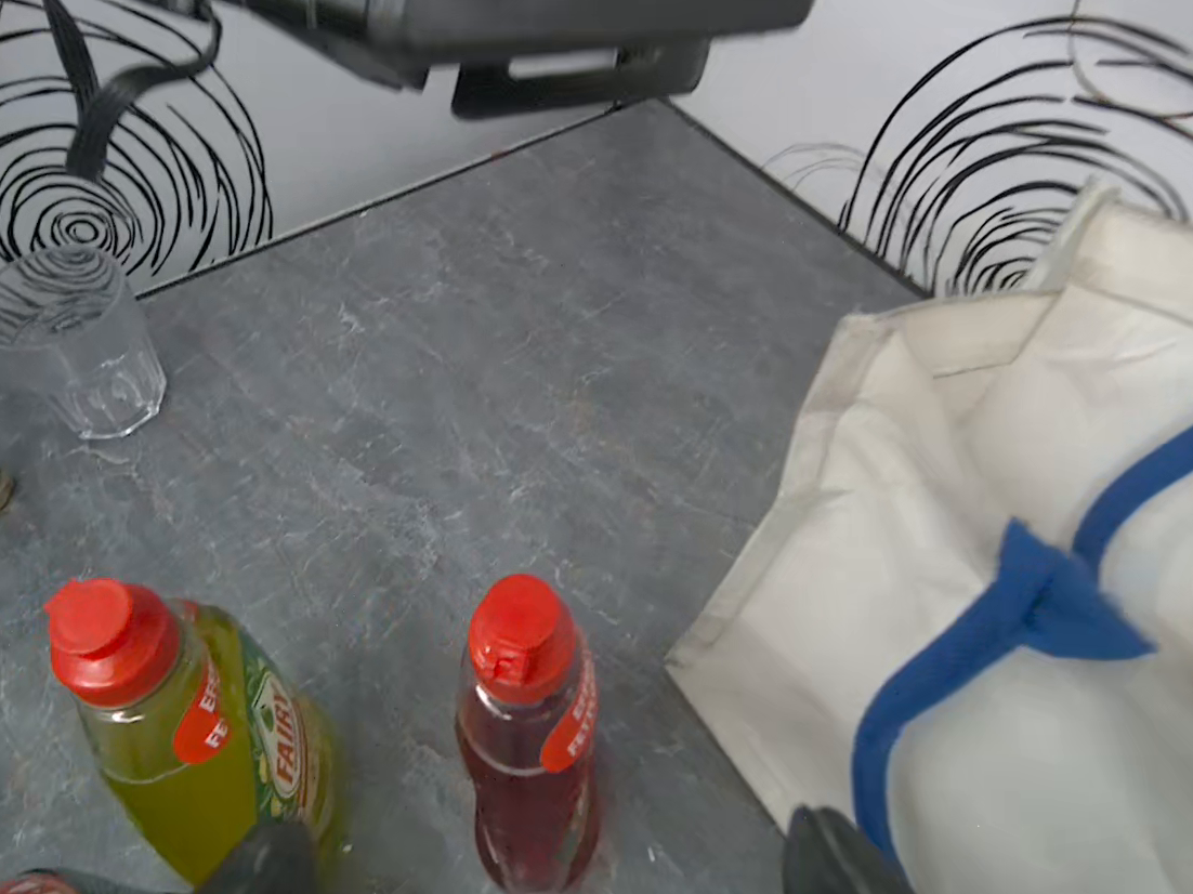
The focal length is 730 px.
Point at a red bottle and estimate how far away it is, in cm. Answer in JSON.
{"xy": [529, 685], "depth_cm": 19.8}
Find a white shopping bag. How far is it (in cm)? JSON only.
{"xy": [1128, 870], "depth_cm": 22.0}
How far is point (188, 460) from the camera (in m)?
0.469
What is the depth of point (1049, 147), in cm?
50.3
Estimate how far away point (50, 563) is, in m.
0.425
